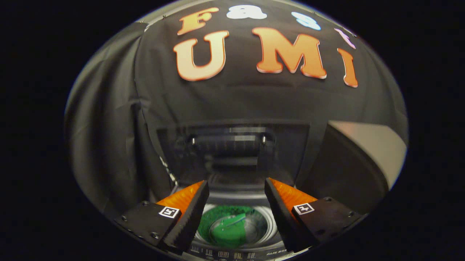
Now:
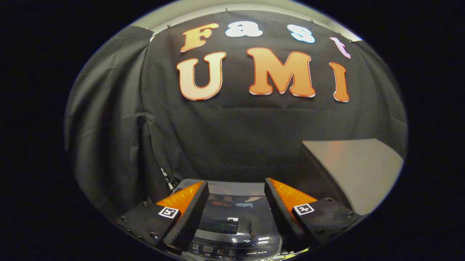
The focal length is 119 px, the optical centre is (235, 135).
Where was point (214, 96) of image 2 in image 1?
[217, 74]
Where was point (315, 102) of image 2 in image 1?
[327, 84]
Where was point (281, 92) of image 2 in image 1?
[292, 70]
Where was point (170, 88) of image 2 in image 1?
[167, 71]
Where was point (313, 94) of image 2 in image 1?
[324, 75]
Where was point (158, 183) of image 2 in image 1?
[158, 176]
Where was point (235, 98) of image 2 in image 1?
[241, 76]
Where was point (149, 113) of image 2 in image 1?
[144, 99]
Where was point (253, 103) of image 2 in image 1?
[261, 82]
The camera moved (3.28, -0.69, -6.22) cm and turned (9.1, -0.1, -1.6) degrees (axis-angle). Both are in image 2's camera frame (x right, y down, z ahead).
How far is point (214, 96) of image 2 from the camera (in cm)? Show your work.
Match in image 1: (217, 74)
Lens distortion: too large to triangulate
Estimated depth ≈ 58.1 cm
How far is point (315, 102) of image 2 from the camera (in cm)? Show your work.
Match in image 1: (327, 84)
Lens distortion: too large to triangulate
Estimated depth ≈ 49.6 cm
